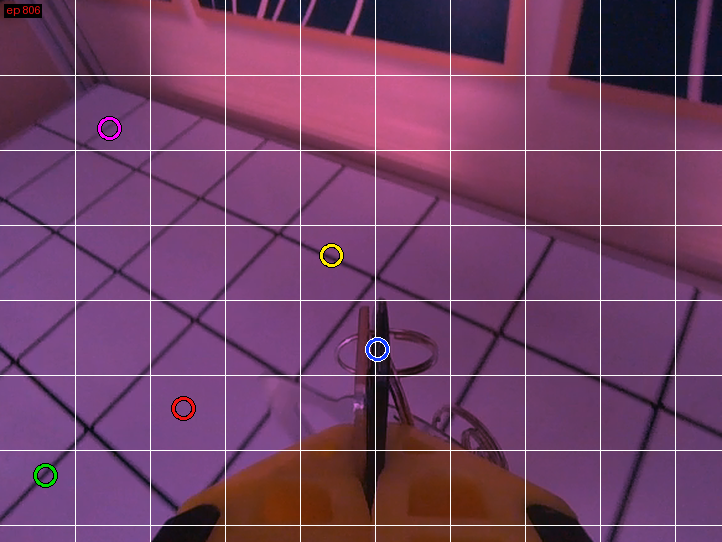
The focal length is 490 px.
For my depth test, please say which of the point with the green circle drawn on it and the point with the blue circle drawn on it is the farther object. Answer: The point with the green circle drawn on it.
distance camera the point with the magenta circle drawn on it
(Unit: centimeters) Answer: 56.7 cm.
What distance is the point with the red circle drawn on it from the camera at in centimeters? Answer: 32.5 cm.
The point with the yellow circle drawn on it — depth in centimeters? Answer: 39.5 cm.
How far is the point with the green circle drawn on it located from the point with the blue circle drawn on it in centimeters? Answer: 33.6 cm.
